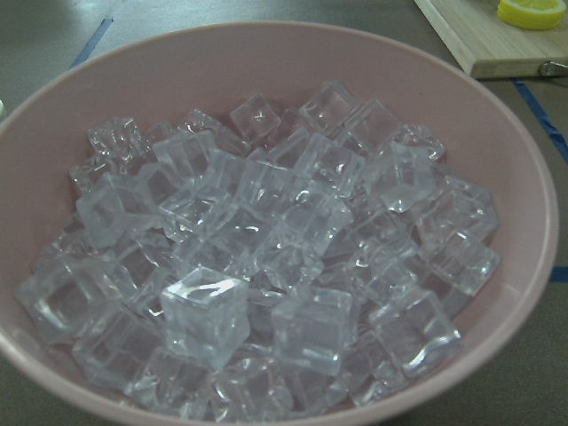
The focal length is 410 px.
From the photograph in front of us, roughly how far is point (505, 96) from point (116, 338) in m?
0.351

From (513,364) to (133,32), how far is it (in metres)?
0.441

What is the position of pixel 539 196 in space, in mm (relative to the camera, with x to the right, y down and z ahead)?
(88, -6, 142)

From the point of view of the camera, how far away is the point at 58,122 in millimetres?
182

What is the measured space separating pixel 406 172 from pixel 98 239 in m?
0.131

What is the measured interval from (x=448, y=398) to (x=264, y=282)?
10.0 cm

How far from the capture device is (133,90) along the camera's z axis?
21.2 cm

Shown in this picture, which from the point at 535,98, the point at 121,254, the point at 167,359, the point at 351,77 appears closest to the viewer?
the point at 167,359

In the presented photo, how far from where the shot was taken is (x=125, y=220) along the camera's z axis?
167 mm

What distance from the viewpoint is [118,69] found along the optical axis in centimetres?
20.5

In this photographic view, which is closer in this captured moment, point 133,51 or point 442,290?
point 442,290

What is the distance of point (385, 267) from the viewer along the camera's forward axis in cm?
16.1

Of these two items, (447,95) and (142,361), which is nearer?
(142,361)

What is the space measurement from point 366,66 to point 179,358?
161 mm

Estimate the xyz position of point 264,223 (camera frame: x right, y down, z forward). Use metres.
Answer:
(-0.008, 0.003, 0.179)

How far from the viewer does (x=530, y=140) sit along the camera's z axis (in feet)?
0.511

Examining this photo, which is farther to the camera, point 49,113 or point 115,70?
point 115,70

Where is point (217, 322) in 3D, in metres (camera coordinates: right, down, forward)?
(-0.022, 0.035, 0.135)

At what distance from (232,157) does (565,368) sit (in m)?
0.186

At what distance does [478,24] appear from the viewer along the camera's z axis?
15.90 inches

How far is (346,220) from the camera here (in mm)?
179

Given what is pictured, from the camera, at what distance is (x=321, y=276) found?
0.167m

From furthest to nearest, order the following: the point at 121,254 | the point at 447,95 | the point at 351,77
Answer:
the point at 351,77, the point at 447,95, the point at 121,254
